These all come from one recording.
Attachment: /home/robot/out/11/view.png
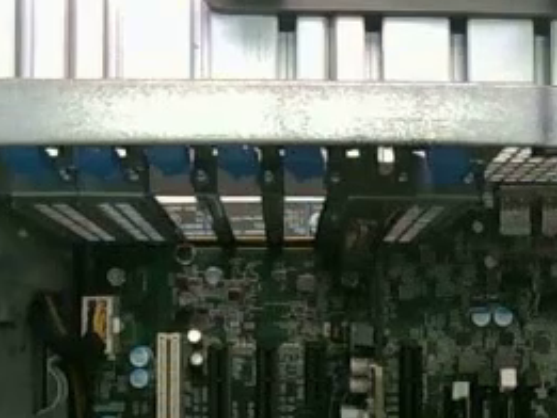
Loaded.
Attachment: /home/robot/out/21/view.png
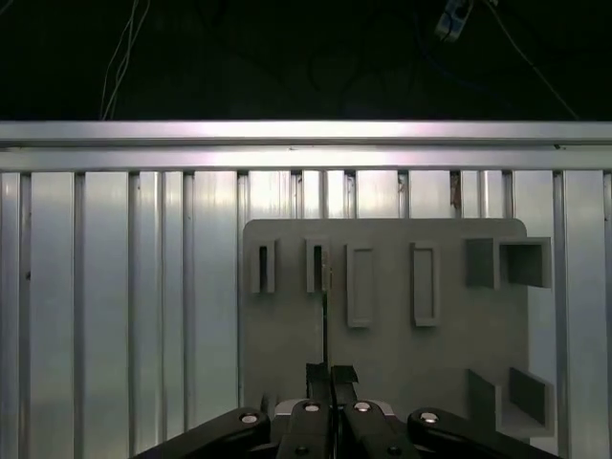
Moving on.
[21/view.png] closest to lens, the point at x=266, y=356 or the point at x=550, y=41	The point at x=266, y=356.
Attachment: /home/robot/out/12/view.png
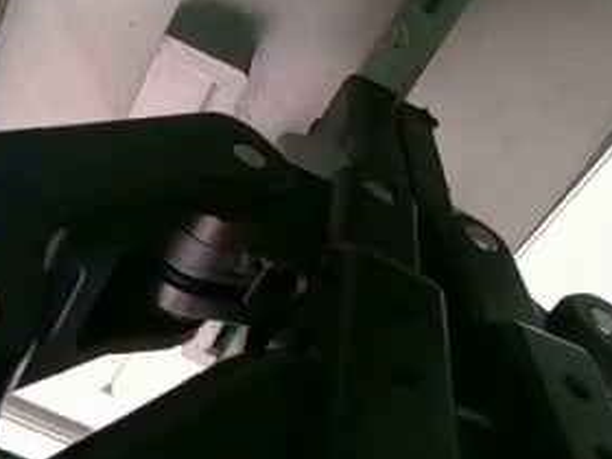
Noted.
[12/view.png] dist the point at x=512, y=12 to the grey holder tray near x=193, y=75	6.2 cm.
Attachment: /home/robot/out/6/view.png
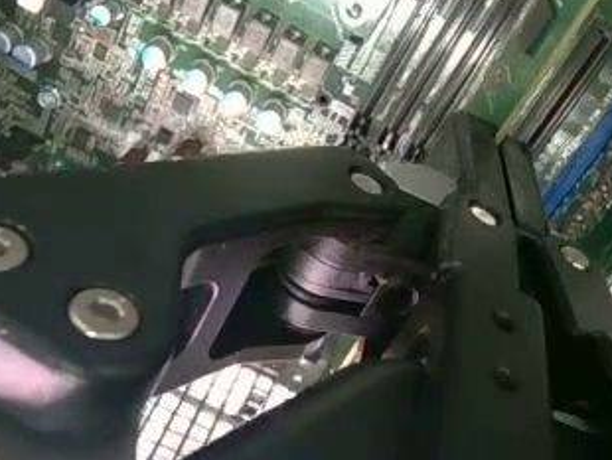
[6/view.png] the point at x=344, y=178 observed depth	12.1 cm.
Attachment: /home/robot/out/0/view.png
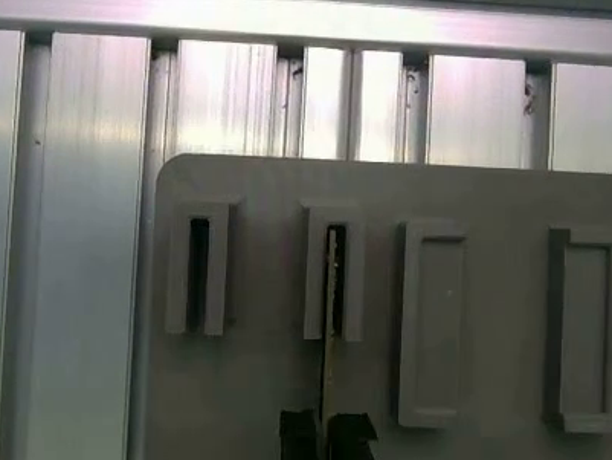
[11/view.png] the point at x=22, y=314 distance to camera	29.2 cm.
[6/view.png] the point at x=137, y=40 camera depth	26.2 cm.
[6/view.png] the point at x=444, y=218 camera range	12.6 cm.
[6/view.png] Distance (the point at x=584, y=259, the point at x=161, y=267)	8.3 cm.
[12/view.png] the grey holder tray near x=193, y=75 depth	16.3 cm.
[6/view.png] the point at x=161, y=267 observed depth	8.5 cm.
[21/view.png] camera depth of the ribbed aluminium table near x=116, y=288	27.4 cm.
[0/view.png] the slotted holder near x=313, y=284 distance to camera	16.8 cm.
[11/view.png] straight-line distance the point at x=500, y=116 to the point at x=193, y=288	18.1 cm.
